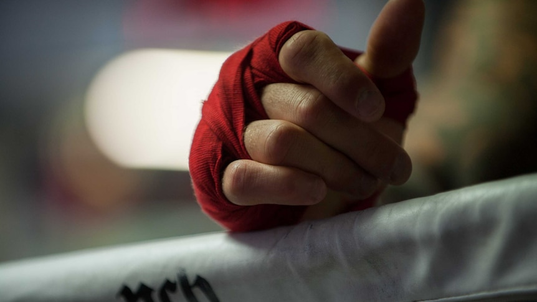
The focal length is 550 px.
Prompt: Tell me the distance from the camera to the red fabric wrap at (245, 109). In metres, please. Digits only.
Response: 0.264

